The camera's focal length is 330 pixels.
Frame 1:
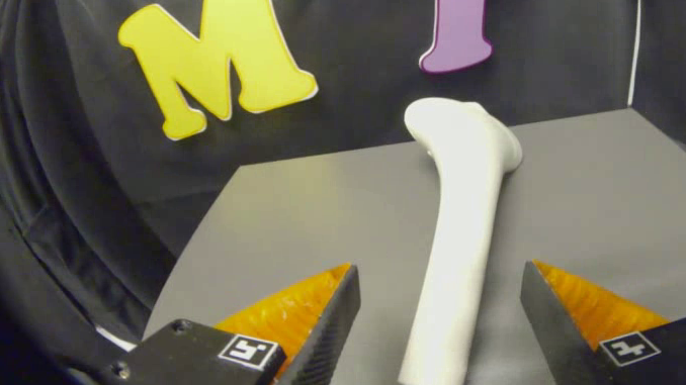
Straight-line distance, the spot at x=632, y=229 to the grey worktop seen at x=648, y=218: 2.1 cm.
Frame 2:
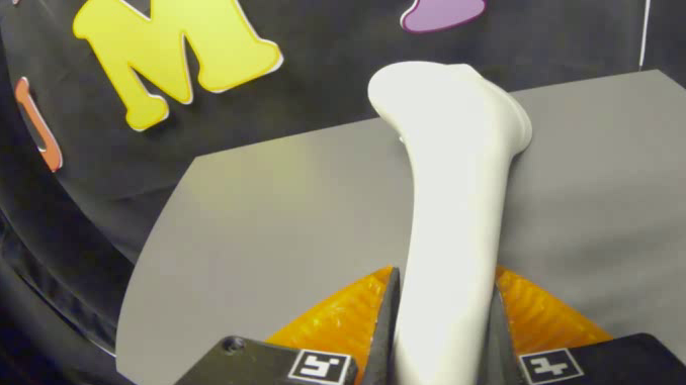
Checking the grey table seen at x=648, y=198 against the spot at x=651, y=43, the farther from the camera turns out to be the spot at x=651, y=43.
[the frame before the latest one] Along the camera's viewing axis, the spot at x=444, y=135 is 24.8 cm out.
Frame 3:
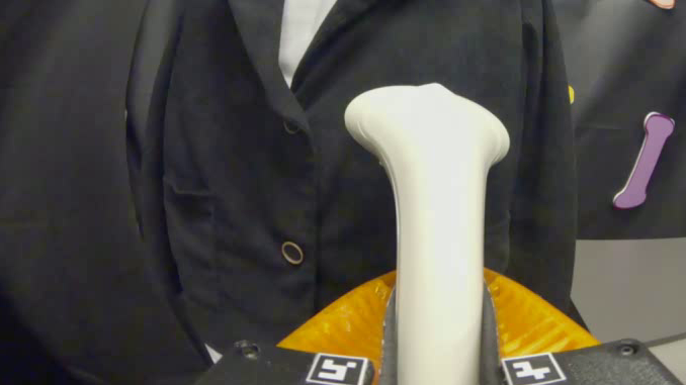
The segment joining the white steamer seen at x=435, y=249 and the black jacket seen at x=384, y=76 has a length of 18.5 cm.
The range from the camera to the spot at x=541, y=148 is 26.8 cm.
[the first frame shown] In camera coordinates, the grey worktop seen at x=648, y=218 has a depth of 16.5 cm.
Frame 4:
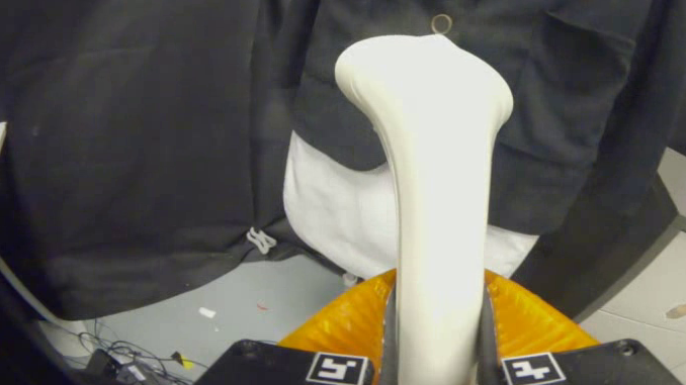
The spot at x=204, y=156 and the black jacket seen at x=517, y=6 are 87.2 cm apart.
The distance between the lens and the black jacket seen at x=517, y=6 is 21.1 cm.
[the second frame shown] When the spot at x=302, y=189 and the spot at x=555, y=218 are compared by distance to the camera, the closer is the spot at x=555, y=218.
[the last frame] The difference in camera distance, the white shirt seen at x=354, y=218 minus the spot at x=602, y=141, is 12.4 cm.
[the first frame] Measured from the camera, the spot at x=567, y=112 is 53.6 cm away.
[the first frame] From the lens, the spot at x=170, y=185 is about 73.4 cm away.
